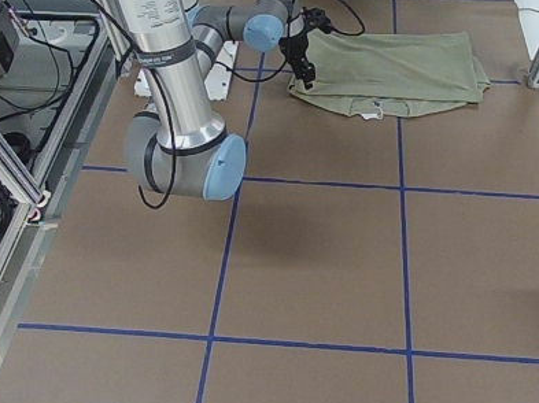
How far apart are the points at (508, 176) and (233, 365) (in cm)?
79.5
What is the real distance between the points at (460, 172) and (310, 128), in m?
0.401
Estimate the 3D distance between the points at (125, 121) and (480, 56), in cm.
104.2
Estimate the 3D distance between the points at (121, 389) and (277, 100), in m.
0.819
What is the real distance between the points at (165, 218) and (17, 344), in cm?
38.8
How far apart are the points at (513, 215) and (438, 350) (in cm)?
38.8
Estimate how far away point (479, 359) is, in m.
0.999
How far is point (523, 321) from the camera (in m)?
1.043
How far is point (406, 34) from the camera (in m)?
1.576
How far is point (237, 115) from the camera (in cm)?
136.9
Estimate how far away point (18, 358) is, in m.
0.999
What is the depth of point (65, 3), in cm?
302.6
